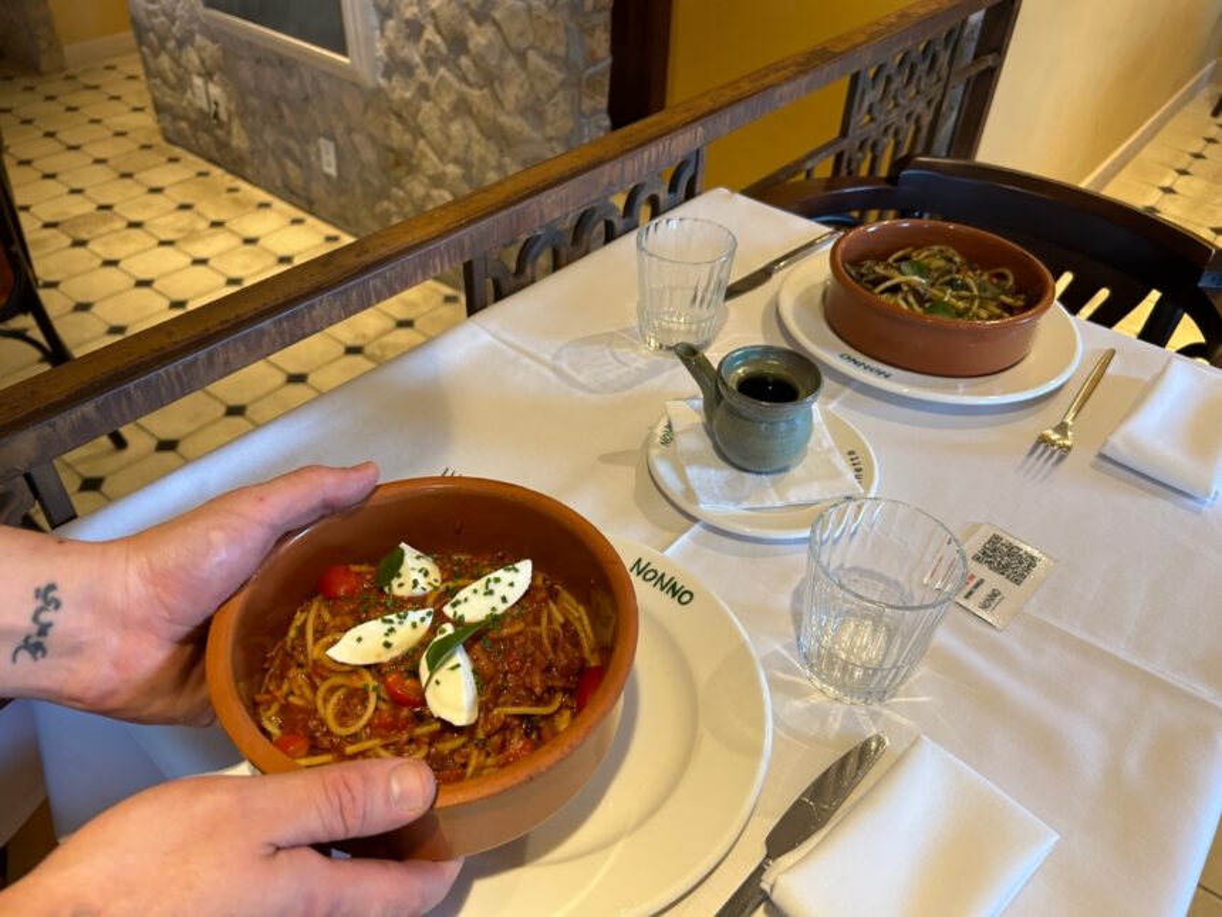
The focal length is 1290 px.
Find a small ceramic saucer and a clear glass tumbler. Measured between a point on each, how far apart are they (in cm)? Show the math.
Small ceramic saucer: at (759, 518), depth ≈ 77.8 cm
Clear glass tumbler: at (874, 594), depth ≈ 74.5 cm
Offset across the image ≈ 7.6 cm
Depth offset = 77.8 − 74.5 = 3.3 cm
Distance = √(offset across the image² + depth offset²) = √(7.6² + 3.3²) = 8.3 cm
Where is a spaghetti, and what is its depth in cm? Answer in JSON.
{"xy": [392, 694], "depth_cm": 63.3}
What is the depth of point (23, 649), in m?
0.649
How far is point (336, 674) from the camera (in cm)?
64.2
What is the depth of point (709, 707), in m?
0.659
